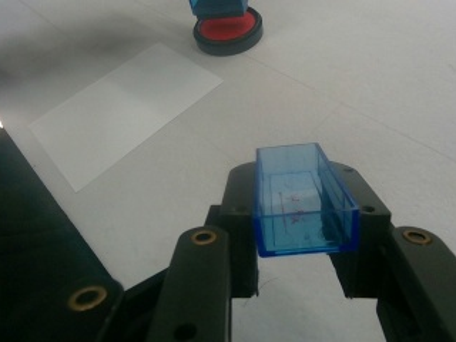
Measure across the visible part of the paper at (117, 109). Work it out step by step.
Actual span ≈ 14.6 cm
Edges: (52, 159), (185, 59)
Span in pixels = √((185 - 52)² + (159 - 59)²) = 166 px
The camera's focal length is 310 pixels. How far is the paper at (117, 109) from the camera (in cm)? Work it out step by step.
Depth = focal length × actual span / span in pixels = 310 × 14.6 / 166 = 27.3 cm
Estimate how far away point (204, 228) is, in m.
0.075
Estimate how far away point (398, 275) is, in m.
0.065
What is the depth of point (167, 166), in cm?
23.0
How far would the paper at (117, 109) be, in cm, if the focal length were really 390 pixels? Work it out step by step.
Depth = focal length × actual span / span in pixels = 390 × 14.6 / 166 = 34.3 cm
